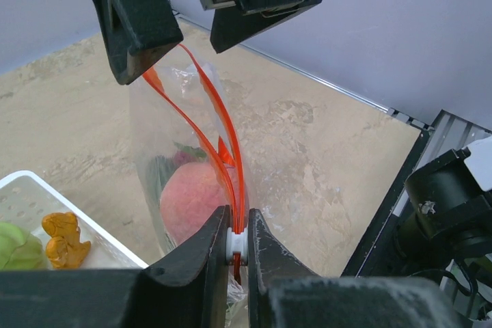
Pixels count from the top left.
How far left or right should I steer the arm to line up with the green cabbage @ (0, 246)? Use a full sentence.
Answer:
To be in line with the green cabbage @ (0, 246), the fingertips should slide 23.2 cm left.
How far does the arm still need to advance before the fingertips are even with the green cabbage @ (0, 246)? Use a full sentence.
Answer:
In the gripper's forward direction, the gap from the tips to the green cabbage @ (0, 246) measures 4.5 cm.
